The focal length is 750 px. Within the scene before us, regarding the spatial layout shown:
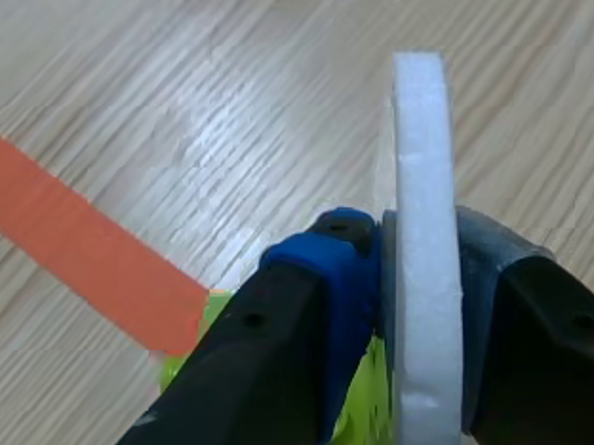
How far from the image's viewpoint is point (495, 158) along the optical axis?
7.88 inches

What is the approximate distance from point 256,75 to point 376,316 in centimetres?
12.1

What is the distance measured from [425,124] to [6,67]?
177mm

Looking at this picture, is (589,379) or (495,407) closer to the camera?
(589,379)

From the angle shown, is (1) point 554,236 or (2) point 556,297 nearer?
(2) point 556,297

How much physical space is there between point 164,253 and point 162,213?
0.012m

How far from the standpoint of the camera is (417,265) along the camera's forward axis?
0.296ft

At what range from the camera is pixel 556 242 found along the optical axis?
188mm

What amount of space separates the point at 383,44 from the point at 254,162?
53 millimetres

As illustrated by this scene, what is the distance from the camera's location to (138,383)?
18.8cm

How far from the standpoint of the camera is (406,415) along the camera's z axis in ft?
0.284

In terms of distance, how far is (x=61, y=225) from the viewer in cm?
21.0

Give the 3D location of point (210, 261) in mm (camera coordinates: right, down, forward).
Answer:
(-23, 10, 199)

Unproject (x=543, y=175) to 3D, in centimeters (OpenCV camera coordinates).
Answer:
(6.6, -1.2, 19.6)

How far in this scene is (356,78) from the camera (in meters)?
0.217

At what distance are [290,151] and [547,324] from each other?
12.7cm

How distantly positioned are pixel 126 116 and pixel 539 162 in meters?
0.119

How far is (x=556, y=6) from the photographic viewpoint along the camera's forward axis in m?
0.218

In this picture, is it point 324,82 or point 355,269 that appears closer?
point 355,269

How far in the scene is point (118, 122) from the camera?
8.72 inches

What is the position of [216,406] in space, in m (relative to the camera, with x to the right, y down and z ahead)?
(-0.008, 0.019, 0.077)

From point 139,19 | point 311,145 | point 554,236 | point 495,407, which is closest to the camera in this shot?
point 495,407

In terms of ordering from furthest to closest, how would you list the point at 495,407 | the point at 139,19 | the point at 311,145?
the point at 139,19
the point at 311,145
the point at 495,407
